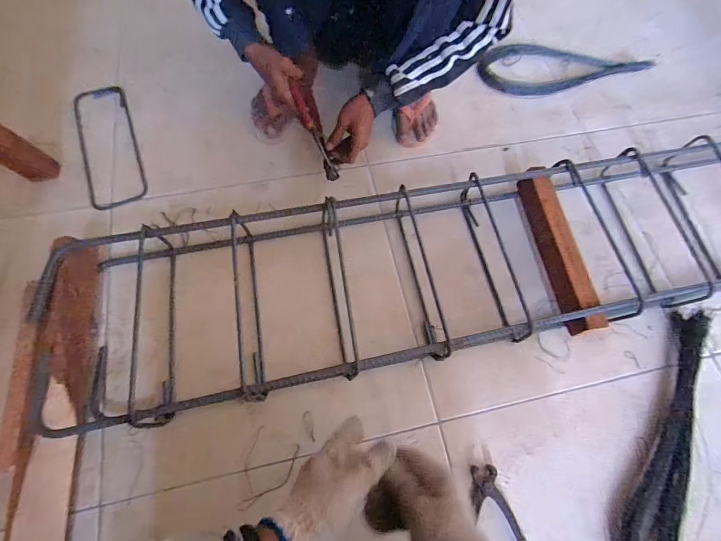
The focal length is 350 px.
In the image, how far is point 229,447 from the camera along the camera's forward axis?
507mm

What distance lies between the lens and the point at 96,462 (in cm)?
48.8

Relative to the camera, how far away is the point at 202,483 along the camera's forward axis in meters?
0.483

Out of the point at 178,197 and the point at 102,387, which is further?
the point at 178,197

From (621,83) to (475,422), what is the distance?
2.706 ft

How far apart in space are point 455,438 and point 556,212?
39.2 cm

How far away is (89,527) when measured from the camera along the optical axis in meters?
0.463

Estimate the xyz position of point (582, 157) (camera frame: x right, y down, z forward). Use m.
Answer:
(0.438, -0.223, 0.692)

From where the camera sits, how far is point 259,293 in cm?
58.2

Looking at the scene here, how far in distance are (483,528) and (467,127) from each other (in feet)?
2.285

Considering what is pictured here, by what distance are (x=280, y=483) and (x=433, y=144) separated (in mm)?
651

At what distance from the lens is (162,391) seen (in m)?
0.514

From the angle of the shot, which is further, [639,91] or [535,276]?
[639,91]

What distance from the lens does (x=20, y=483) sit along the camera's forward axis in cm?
42.2

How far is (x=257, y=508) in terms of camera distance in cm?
47.0

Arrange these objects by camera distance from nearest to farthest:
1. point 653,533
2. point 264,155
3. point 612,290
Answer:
point 653,533 → point 612,290 → point 264,155

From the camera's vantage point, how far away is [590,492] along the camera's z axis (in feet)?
1.618

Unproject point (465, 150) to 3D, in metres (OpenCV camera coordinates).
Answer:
(0.214, -0.245, 0.718)

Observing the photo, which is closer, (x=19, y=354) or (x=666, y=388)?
(x=19, y=354)

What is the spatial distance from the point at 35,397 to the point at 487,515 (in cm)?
61.6

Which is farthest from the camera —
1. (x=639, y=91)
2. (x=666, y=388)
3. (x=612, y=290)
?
(x=639, y=91)

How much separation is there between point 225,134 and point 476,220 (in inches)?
20.98

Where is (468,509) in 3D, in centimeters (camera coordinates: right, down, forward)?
(14.9, 32.7, 48.1)
